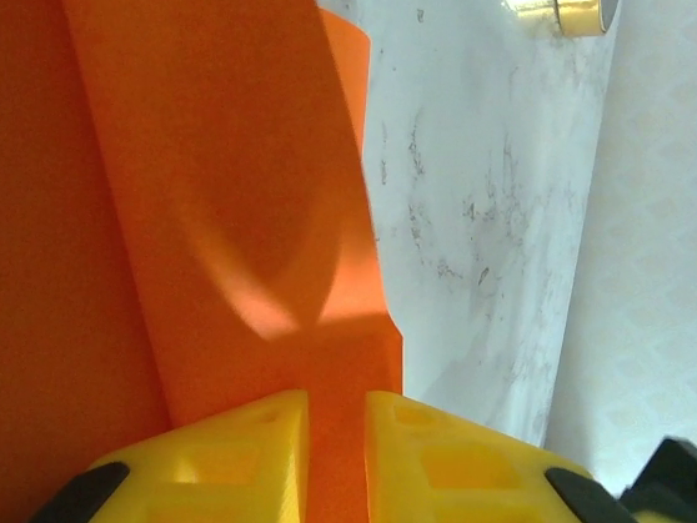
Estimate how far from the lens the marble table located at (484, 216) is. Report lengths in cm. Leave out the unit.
21.1
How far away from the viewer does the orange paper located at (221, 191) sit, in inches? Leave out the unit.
2.8
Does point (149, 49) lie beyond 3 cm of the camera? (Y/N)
Y
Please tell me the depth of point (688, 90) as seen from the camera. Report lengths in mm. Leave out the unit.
564
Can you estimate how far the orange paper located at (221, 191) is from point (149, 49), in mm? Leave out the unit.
21
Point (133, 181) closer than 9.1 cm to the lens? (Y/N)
Y
